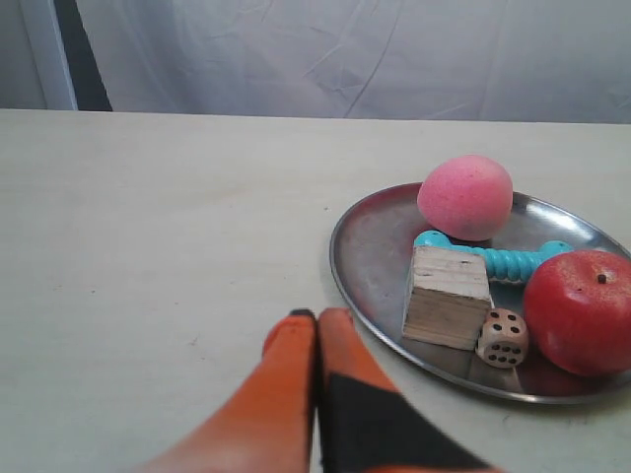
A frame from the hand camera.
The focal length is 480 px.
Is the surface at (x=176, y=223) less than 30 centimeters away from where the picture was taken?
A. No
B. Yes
A
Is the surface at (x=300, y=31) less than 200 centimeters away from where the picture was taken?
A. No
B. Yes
B
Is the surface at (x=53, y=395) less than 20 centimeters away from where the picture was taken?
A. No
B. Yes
A
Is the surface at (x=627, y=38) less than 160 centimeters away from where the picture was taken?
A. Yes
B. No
A
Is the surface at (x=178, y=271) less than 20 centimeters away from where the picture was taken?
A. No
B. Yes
A
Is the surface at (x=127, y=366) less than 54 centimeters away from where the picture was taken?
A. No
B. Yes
B
